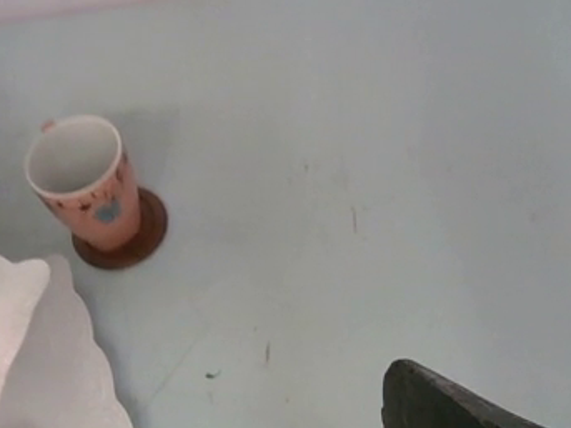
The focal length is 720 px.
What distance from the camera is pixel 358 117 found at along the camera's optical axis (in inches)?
27.17

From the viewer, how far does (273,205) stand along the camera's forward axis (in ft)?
2.114

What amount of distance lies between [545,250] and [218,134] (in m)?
0.303

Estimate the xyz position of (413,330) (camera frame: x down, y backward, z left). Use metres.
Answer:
(0.090, -0.567, -0.096)

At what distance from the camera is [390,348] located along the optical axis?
22.08 inches

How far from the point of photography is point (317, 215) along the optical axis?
2.079 feet

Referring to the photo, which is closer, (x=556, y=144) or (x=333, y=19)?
(x=556, y=144)

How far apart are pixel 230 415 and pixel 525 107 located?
37.4cm

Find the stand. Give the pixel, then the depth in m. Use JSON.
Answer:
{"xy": [77, 420], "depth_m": 0.538}

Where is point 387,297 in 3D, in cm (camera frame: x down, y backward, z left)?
(6.7, -58.5, -7.8)

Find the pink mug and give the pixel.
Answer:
(80, 175)

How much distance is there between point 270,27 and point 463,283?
345 millimetres

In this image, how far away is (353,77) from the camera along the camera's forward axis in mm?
717

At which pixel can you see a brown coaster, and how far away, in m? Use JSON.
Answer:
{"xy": [139, 237], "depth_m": 0.629}

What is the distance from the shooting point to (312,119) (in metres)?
0.695

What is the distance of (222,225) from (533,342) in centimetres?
26.6

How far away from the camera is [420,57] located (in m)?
0.722

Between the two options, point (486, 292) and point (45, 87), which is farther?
point (45, 87)

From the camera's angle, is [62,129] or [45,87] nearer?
[62,129]

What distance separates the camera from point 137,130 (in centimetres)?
71.1
